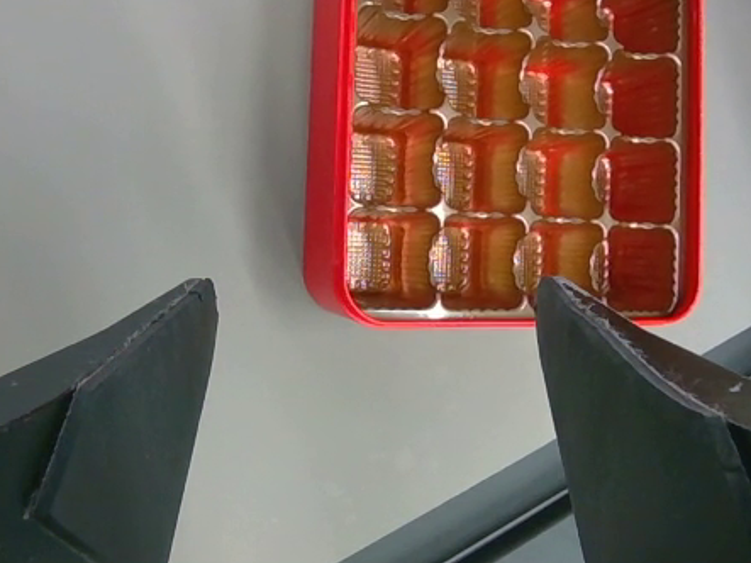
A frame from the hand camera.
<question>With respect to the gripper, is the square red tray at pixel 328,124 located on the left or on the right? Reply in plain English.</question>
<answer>Compared with the jaws, the square red tray at pixel 328,124 is off to the left.</answer>
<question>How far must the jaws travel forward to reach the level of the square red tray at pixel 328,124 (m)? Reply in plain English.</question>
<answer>Measured along the approach axis, the fingertips are short of the square red tray at pixel 328,124 by 0.129 m.</answer>
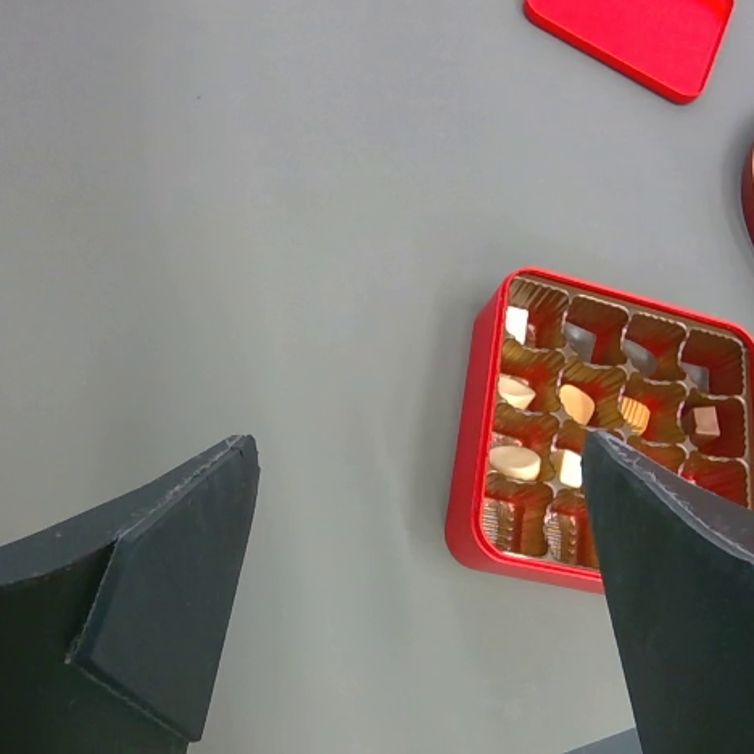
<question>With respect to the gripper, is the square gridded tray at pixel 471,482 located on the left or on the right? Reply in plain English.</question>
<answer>Compared with the jaws, the square gridded tray at pixel 471,482 is off to the right.</answer>
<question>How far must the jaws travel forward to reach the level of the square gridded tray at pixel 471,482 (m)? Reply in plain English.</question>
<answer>Measured along the approach axis, the fingertips are short of the square gridded tray at pixel 471,482 by 0.098 m.</answer>
